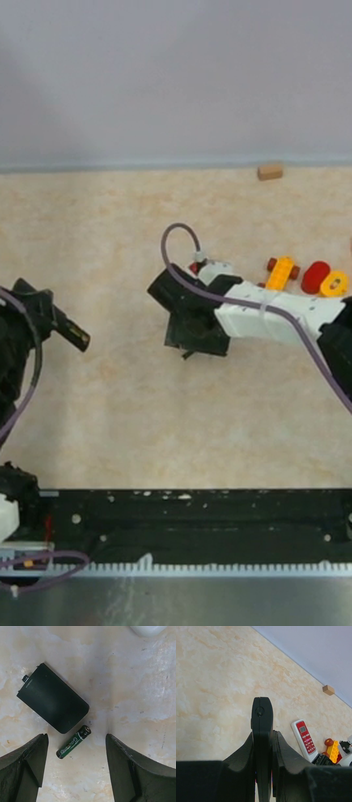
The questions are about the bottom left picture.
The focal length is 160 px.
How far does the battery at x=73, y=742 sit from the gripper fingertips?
6 millimetres

